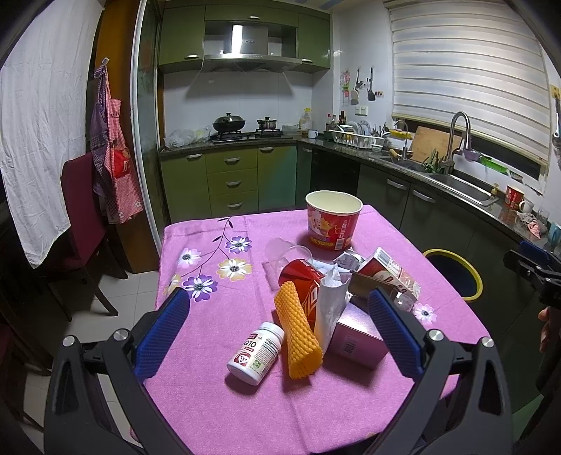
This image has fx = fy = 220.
> Compute the norm of the vector from point column 450, row 154 to point column 245, row 109. (Unit: metres) Round it. Return JSON.
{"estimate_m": 2.0}
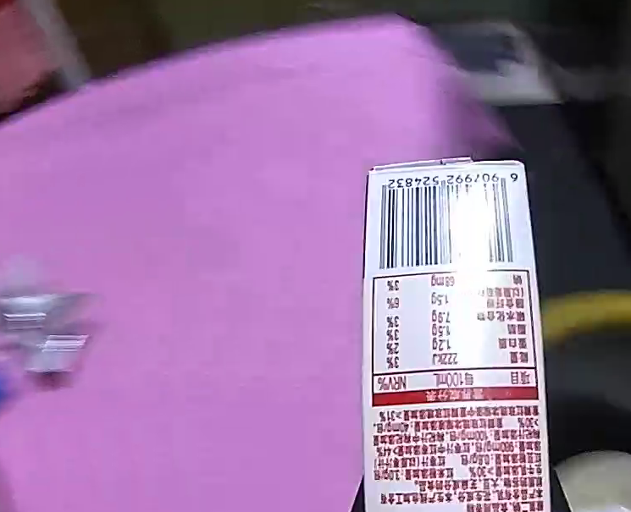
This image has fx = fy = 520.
> Compute the norm of the vector from point column 214, row 417 to point column 614, row 315. (Unit: metres) Round it. Return JSON.
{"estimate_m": 0.2}
